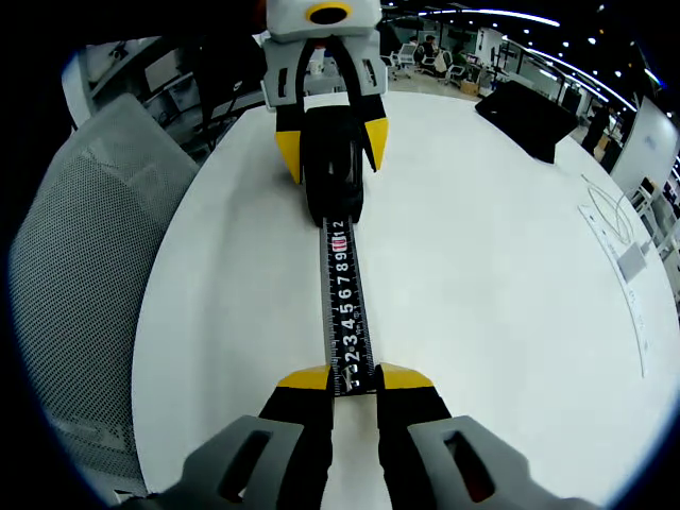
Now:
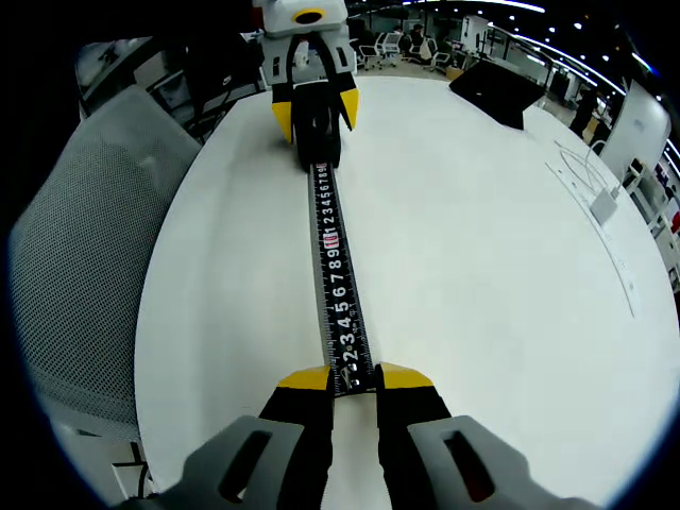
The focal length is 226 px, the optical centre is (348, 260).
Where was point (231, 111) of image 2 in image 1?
[235, 124]
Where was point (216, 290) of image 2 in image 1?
[213, 374]
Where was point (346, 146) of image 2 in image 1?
[370, 190]
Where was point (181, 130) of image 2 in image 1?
[177, 147]
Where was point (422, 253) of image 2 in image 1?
[456, 348]
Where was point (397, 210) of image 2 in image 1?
[431, 288]
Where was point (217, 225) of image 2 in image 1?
[211, 286]
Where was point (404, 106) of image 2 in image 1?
[431, 132]
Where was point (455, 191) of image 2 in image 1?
[494, 257]
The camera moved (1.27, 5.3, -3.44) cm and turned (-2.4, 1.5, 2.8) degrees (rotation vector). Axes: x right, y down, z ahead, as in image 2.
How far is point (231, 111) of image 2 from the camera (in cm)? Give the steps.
Match in image 1: (235, 124)
Lens distortion: too large to triangulate
Depth ≈ 38.9 cm
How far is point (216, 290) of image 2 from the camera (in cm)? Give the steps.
Match in image 1: (213, 374)
Lens distortion: too large to triangulate
Depth ≈ 15.4 cm
